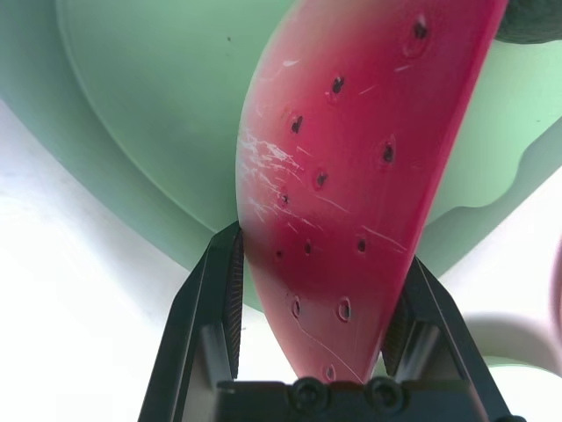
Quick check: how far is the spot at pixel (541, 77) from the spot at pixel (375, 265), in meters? Around 0.117 m, point to point.
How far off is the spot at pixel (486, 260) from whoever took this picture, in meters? It's roughly 0.158 m from the lens.
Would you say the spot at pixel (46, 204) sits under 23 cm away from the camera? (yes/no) Yes
